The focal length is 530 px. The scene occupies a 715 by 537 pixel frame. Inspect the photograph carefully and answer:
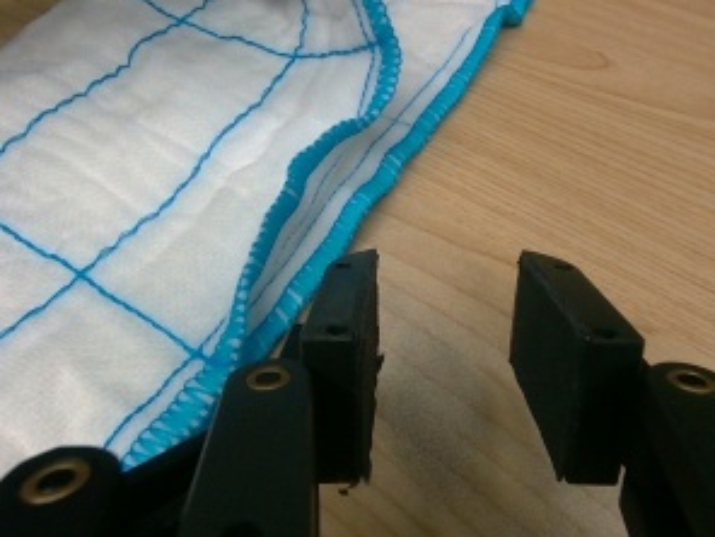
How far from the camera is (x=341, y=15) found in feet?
0.616

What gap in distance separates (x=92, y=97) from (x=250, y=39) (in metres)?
0.054

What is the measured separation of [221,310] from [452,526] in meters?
0.071

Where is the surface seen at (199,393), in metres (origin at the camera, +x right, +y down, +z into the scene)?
(-0.029, 0.023, 0.100)

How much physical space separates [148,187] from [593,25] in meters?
0.167

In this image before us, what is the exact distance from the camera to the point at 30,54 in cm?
18.0

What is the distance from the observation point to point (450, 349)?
0.122 meters

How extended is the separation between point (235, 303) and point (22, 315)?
5.2 cm

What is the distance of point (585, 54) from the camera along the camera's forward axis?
0.182m

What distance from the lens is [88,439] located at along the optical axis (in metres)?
0.112

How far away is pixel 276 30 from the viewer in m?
0.185

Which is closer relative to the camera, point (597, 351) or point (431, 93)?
point (597, 351)

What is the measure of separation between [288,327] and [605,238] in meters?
0.088

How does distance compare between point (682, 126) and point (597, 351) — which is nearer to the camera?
point (597, 351)

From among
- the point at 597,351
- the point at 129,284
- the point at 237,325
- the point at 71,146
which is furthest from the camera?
the point at 71,146

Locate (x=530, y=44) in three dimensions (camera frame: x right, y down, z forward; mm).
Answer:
(63, -81, 186)

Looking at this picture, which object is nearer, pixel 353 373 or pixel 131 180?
pixel 353 373

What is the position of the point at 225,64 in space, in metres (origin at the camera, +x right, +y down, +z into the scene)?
(-0.043, -0.067, 0.175)

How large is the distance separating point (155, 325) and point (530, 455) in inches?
3.53

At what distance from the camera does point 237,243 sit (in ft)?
0.458

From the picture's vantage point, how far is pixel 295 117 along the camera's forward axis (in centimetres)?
16.4

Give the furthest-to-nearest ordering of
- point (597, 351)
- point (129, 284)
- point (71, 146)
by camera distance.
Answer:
point (71, 146) → point (129, 284) → point (597, 351)

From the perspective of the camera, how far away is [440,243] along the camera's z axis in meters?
0.139
